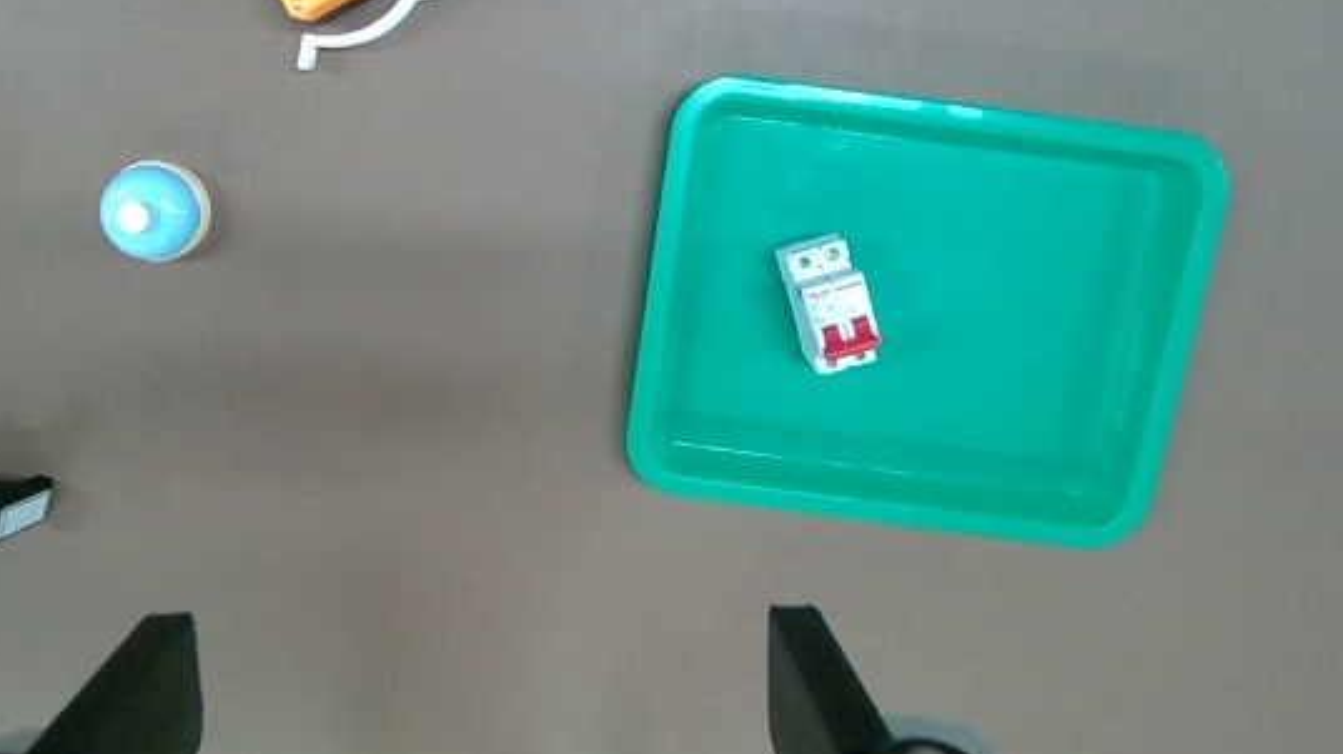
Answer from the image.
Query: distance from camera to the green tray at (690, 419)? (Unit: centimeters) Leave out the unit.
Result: 63.7
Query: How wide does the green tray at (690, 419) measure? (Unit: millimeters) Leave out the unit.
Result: 330
